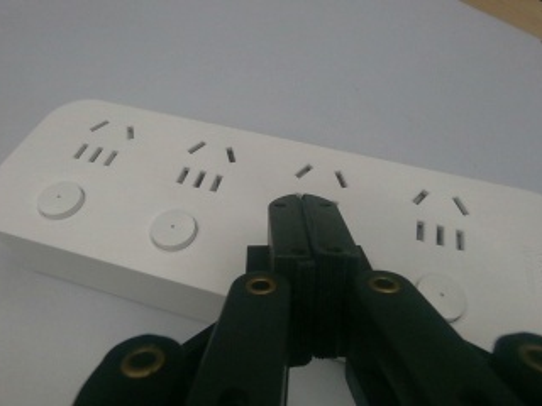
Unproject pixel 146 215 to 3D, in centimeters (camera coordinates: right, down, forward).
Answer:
(-4.2, 0.4, 12.2)

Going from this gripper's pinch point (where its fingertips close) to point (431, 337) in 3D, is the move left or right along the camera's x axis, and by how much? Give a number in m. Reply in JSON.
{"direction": "right", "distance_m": 0.020}

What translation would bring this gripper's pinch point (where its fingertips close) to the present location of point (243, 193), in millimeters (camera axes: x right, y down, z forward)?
(-15, -10, 16)

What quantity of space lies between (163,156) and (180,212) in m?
0.028

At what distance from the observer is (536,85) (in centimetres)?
21.7

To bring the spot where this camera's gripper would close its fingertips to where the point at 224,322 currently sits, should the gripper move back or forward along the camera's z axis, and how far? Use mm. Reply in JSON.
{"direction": "back", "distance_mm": 51}

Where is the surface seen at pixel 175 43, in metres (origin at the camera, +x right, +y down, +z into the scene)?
(-0.062, -0.103, 0.235)

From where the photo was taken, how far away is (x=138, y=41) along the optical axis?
0.234m

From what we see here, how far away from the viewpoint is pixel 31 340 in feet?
0.420

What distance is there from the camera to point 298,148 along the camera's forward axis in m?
0.141

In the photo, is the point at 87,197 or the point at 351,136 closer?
the point at 87,197

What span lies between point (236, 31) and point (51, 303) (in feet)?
0.644

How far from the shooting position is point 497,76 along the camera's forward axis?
221 millimetres

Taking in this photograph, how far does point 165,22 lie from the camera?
0.248m

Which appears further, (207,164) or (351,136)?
(351,136)

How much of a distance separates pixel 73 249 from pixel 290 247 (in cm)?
7.6

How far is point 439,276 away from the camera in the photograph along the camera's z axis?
112 millimetres

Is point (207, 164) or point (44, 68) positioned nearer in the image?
point (207, 164)

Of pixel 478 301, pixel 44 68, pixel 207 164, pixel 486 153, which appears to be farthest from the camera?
pixel 44 68

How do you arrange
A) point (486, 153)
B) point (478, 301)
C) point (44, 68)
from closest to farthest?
point (478, 301) < point (486, 153) < point (44, 68)

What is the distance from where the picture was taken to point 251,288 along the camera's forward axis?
7.2cm

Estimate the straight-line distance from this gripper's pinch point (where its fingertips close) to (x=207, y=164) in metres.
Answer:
0.042

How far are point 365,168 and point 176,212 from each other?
69 millimetres

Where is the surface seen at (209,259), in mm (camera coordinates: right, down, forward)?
(-19, 18, 114)

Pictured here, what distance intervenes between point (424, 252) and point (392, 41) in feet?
0.572

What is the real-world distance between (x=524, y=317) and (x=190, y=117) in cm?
16.5

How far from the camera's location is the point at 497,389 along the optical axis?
4.9 cm
